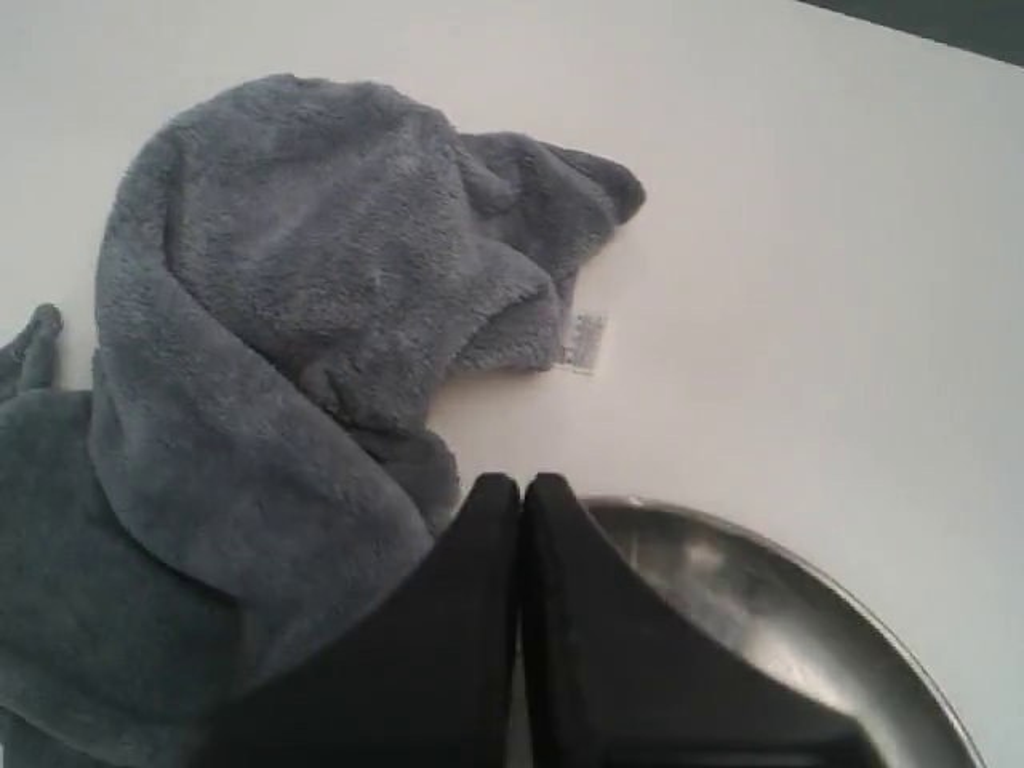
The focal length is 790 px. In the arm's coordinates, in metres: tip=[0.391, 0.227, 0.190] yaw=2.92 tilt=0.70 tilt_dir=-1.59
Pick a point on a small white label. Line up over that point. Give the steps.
Small white label: pixel (583, 341)
Going straight down, the gripper lands at: (589, 602)
Offset right in the image ≈ 0.000 m
Offset up in the image ≈ 0.111 m
Image right, in the arm's axes = (cos(yaw), sin(yaw)) = (cos(2.92), sin(2.92)) = (-0.976, 0.220)
Image up, in the arm's axes = (-sin(yaw), cos(yaw)) = (-0.220, -0.976)
Move = offset right * image right + offset up * image up = 0.000 * (-0.976, 0.220) + 0.111 * (-0.220, -0.976) = (-0.024, -0.108) m
Goal = tip + move = (0.391, 0.227) + (-0.024, -0.108) = (0.367, 0.119) m
Length of the move = sqrt((-0.024)^2 + (-0.108)^2) = 0.111 m
Lined up before the move (within 0.02 m)? 0.111 >= 0.02, so no
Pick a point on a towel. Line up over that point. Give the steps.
Towel: pixel (274, 351)
Going straight down, the gripper lands at: (589, 602)
Offset right in the image ≈ -0.110 m
Offset up in the image ≈ 0.086 m
Image right, in the arm's axes = (cos(yaw), sin(yaw)) = (cos(2.92), sin(2.92)) = (-0.976, 0.220)
Image up, in the arm's axes = (-sin(yaw), cos(yaw)) = (-0.220, -0.976)
Move = offset right * image right + offset up * image up = -0.110 * (-0.976, 0.220) + 0.086 * (-0.220, -0.976) = (0.088, -0.108) m
Goal = tip + move = (0.391, 0.227) + (0.088, -0.108) = (0.479, 0.119) m
Length of the move = sqrt(0.088^2 + (-0.108)^2) = 0.139 m
Lined up before the move (within 0.02 m)? 0.139 >= 0.02, so no
